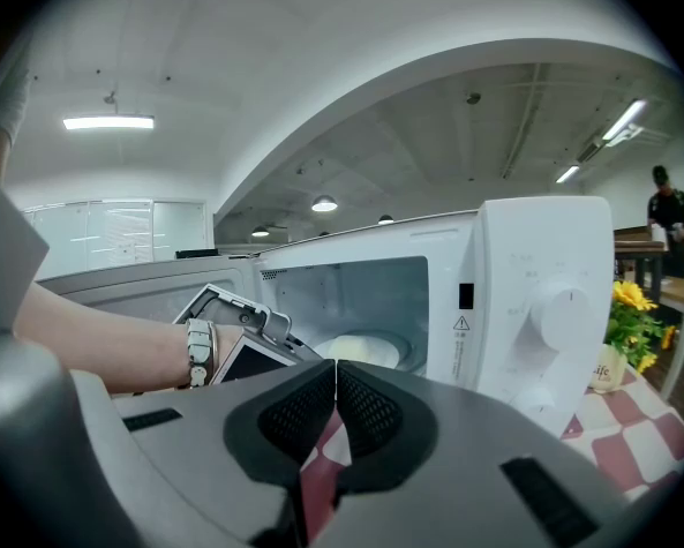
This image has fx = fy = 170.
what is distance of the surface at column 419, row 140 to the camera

2.96 m

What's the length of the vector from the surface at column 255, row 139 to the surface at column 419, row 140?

3.15 m

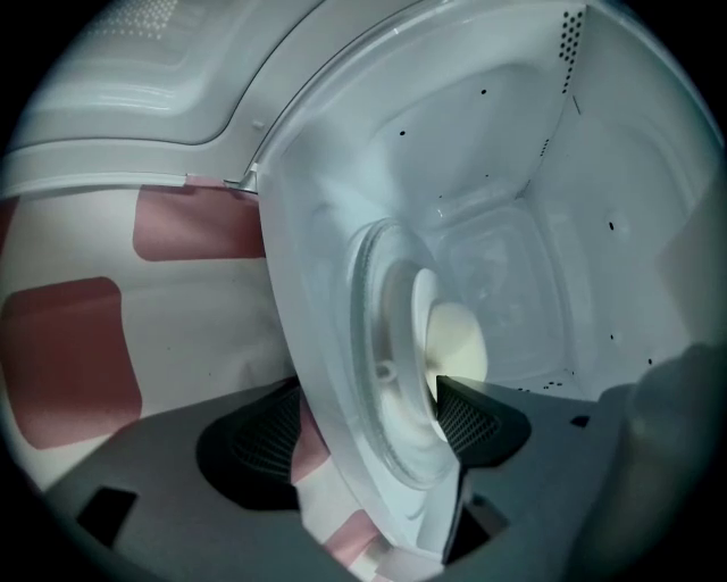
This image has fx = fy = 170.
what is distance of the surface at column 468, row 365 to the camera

0.12 m

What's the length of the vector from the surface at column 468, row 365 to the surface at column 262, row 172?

0.19 m

